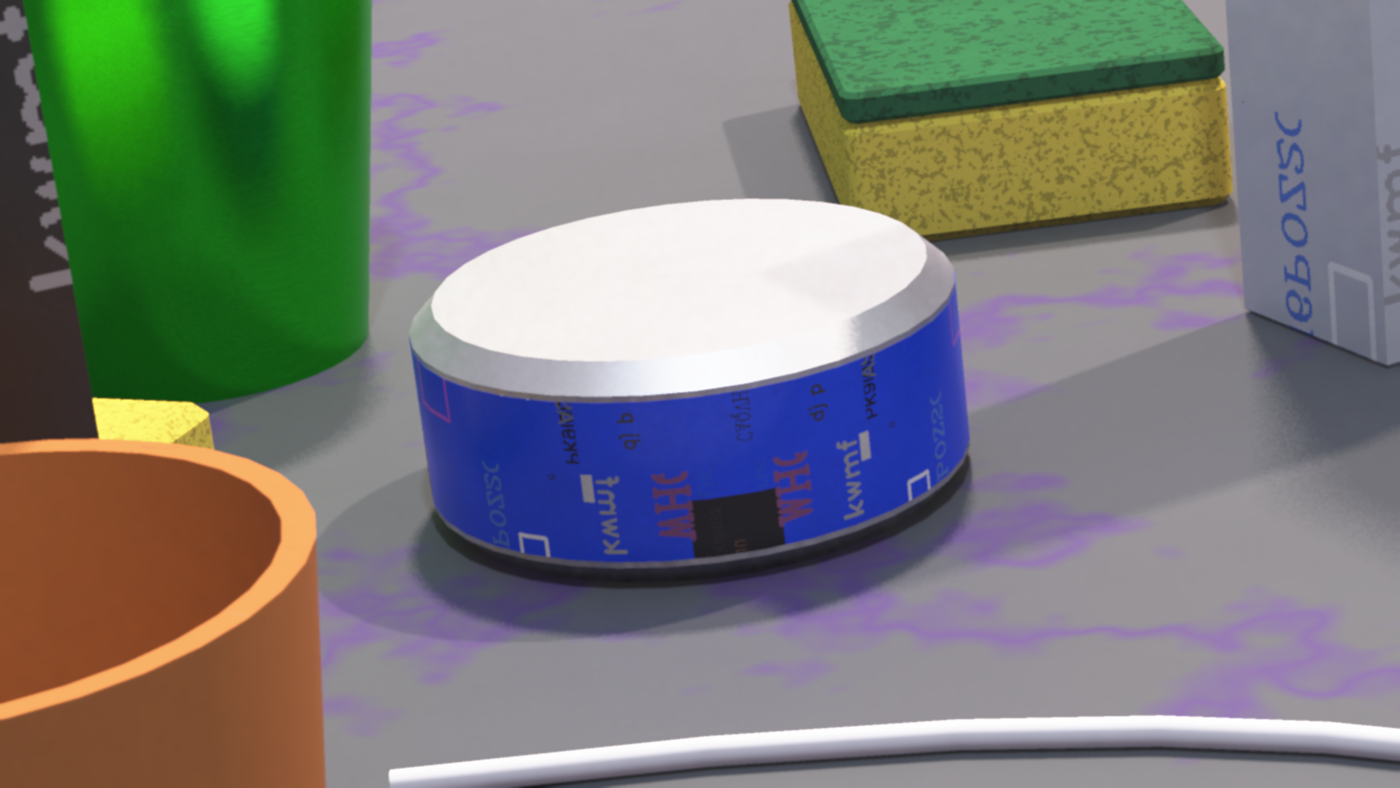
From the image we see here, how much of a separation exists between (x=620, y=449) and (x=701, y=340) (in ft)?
0.066

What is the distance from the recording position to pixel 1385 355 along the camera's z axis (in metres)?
0.596

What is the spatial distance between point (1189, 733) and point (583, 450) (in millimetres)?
109

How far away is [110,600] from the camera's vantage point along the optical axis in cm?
34.9

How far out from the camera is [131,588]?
0.348 metres

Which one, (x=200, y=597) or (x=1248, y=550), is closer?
(x=200, y=597)

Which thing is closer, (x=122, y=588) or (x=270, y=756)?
(x=270, y=756)

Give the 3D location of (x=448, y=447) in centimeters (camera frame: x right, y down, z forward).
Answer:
(-3.8, 0.8, 55.6)

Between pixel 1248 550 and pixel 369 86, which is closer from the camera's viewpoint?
pixel 1248 550

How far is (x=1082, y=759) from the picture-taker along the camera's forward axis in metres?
0.474

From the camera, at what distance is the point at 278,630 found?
30.8cm

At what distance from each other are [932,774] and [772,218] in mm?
141

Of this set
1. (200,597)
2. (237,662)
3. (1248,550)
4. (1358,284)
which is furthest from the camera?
(1358,284)

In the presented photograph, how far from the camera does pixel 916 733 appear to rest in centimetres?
47.9

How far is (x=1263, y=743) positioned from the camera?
0.469m

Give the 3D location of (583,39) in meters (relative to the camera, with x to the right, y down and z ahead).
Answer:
(-0.027, -0.083, 0.861)

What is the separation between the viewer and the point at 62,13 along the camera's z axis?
61.1 cm

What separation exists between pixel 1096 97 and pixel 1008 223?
2.8 cm

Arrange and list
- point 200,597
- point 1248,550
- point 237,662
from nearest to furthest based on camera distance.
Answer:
point 237,662 → point 200,597 → point 1248,550

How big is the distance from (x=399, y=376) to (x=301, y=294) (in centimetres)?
2.2

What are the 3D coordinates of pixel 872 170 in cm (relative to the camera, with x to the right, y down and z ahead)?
(3.2, -4.1, 67.9)

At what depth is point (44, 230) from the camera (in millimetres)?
360

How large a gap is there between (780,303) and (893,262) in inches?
0.89
